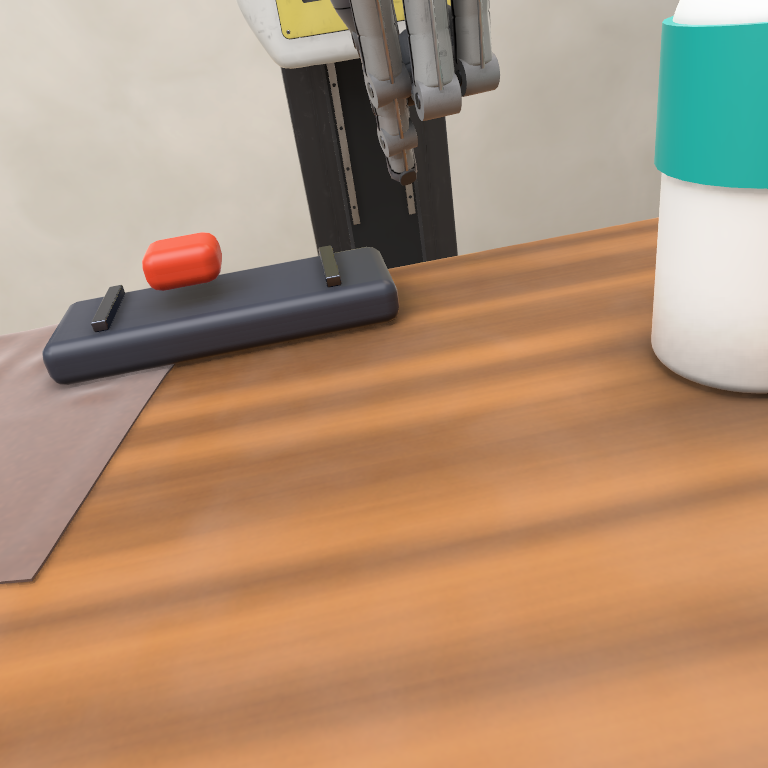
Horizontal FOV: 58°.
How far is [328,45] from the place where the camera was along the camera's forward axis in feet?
2.63

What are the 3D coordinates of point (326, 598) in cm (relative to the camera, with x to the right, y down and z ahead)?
(-1.8, 6.7, 21.6)

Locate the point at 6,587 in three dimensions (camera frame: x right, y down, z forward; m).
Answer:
(-0.131, 0.071, 0.241)

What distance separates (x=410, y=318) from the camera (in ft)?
1.25

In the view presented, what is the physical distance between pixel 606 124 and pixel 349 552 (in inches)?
82.43

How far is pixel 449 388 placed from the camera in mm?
313

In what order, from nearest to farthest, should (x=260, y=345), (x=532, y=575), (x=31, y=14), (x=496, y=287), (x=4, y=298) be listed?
(x=532, y=575) → (x=260, y=345) → (x=496, y=287) → (x=31, y=14) → (x=4, y=298)

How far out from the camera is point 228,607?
218 mm

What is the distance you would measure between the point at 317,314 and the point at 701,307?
0.19 m

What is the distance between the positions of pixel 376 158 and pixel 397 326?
754 mm

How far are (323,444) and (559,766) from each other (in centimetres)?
15.7

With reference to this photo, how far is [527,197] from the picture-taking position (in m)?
2.11

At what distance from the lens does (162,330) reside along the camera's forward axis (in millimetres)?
359

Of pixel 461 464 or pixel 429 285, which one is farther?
pixel 429 285

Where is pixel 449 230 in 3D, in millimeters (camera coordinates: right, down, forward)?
(108, -252, 1135)

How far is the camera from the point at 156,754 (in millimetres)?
179

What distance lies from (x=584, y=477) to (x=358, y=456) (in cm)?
8.7

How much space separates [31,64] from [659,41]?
1.68m

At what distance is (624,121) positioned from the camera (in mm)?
2042

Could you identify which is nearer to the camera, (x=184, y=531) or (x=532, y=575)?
(x=532, y=575)

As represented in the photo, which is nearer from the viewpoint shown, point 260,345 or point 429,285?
point 260,345

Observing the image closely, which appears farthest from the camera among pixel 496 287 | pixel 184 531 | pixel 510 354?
pixel 496 287

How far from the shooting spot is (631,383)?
29.5cm
